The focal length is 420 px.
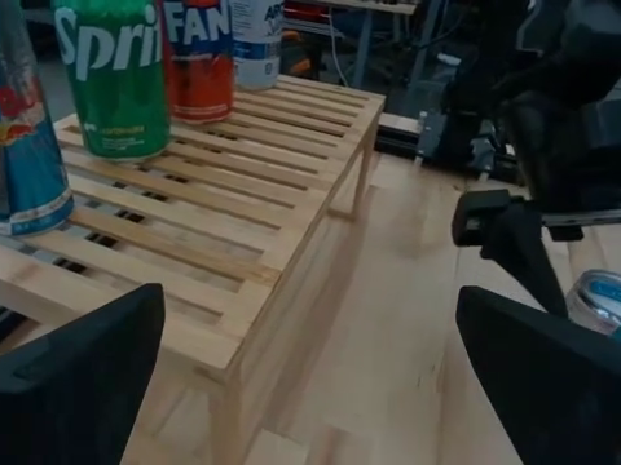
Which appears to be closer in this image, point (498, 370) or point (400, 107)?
point (498, 370)

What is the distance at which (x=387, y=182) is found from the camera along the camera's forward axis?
67.0cm

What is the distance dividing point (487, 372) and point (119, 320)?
0.082 m

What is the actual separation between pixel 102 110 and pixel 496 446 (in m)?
0.395

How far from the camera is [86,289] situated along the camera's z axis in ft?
0.682

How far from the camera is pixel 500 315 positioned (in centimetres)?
9.4

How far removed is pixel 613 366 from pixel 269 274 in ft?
0.591

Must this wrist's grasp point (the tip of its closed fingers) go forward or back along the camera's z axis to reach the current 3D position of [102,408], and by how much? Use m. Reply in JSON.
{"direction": "back", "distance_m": 0.037}

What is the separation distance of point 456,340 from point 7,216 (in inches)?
15.61

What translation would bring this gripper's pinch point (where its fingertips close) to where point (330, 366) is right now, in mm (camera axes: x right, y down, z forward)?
(15, 104, 278)

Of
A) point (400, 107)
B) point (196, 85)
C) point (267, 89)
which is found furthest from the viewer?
point (400, 107)

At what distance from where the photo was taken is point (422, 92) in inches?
134.92

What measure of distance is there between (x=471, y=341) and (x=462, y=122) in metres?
0.656

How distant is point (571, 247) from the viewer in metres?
0.587

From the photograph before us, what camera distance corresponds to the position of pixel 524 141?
14.05 inches

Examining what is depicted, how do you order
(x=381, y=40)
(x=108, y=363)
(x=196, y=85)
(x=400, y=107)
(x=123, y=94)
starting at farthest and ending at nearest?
(x=381, y=40) > (x=400, y=107) > (x=196, y=85) > (x=123, y=94) > (x=108, y=363)

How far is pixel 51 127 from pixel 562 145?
335 mm

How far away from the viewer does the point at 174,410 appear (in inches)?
13.19

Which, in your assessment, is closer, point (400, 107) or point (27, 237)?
point (27, 237)

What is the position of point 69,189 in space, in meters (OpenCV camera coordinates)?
(-0.148, -0.027, 0.246)

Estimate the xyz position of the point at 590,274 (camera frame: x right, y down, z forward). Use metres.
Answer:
(0.203, 0.031, 0.316)

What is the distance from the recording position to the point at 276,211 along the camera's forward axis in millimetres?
284

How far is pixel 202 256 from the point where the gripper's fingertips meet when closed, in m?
0.145

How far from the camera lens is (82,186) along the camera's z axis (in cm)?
27.9

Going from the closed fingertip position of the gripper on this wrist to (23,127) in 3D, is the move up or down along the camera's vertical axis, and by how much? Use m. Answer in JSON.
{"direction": "up", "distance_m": 0.074}

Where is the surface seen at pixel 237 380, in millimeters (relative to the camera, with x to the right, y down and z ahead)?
(-37, 74, 207)

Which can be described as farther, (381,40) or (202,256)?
(381,40)
